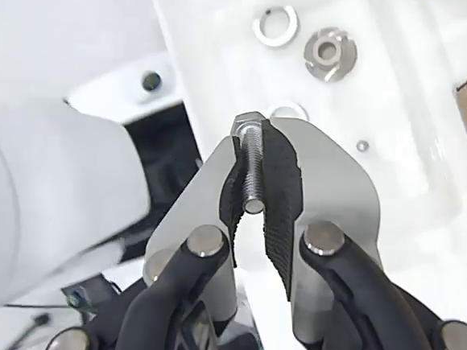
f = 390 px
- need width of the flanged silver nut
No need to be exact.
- About 5 cm
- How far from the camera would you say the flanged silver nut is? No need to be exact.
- About 40 cm
